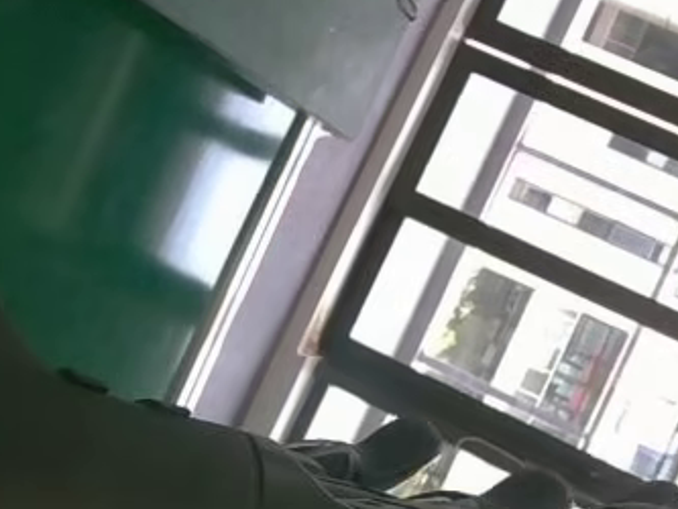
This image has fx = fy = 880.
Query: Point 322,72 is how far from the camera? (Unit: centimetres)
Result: Close to 74.9 centimetres.
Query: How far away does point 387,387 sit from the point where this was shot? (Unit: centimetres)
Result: Depth: 282.4 centimetres.
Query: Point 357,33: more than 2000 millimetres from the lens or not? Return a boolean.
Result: False
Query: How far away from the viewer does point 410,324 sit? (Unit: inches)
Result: Roughly 113.5 inches.
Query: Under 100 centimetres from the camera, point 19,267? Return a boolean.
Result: True
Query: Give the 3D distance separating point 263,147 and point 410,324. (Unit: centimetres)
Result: Around 212.5 centimetres, point to point.
